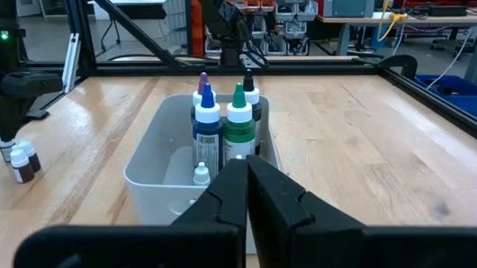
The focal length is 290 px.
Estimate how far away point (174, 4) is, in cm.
260.8
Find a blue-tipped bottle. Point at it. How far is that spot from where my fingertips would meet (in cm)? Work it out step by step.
Where the fingertips would meet: at (246, 165), depth ≈ 10.9 cm
Blue-tipped bottle: at (207, 124), depth ≈ 31.5 cm
Forward = object depth - fingertip depth = 31.5 - 10.9 = 20.6 cm
Right of the fingertips ≈ -2.2 cm
Down from the fingertips ≈ -0.9 cm
Distance = √(forward² + right² + down²) = √(20.6² + (-2.2)² + (-0.9)²) = 20.7 cm
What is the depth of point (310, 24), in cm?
227.6
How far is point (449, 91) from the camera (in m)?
2.384
